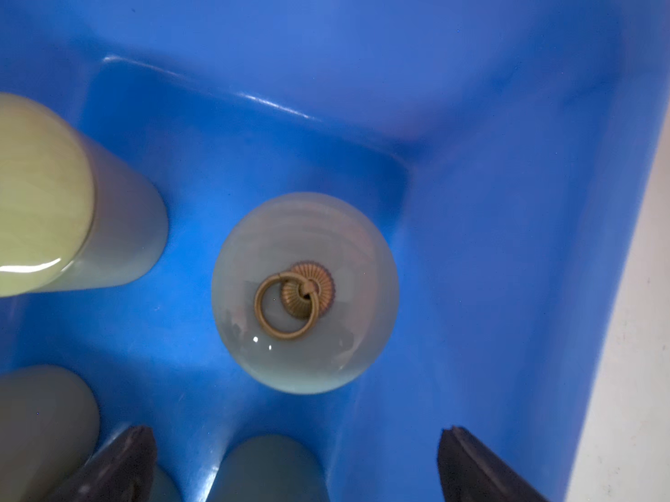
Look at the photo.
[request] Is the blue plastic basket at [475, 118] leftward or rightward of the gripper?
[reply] right
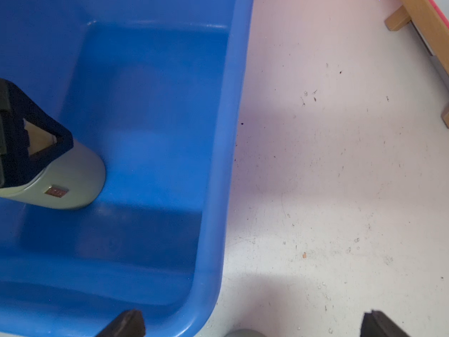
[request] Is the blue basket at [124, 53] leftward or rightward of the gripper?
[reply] left
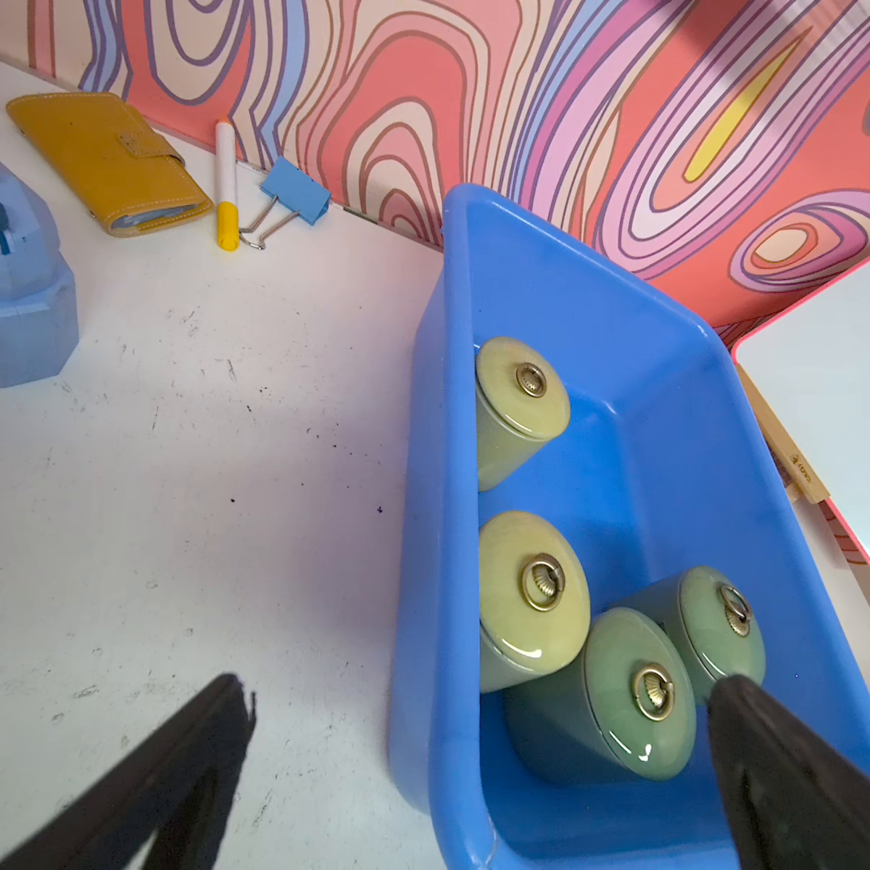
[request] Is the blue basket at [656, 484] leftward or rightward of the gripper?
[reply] right
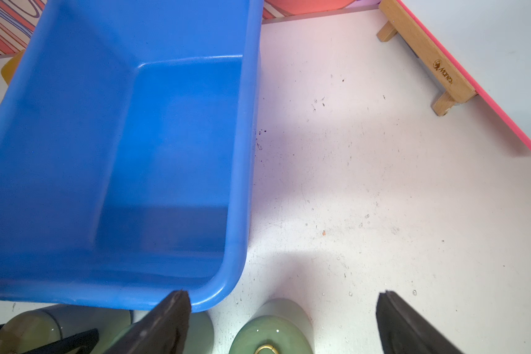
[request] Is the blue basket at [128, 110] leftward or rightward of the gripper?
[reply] left
